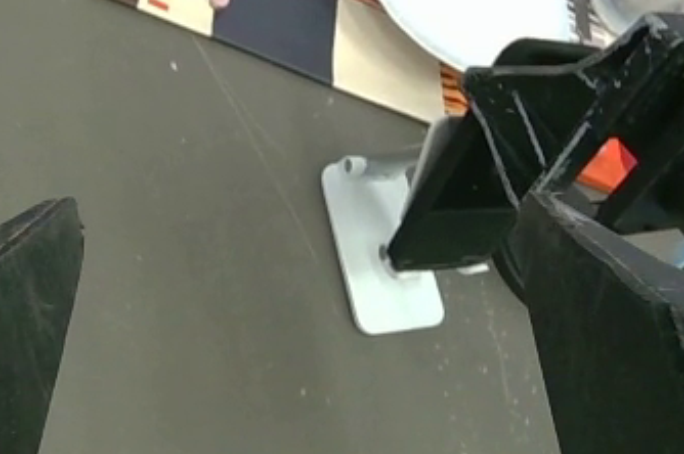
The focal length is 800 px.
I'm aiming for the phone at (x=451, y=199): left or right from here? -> Right
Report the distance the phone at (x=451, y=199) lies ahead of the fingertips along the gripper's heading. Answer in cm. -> 15.5 cm
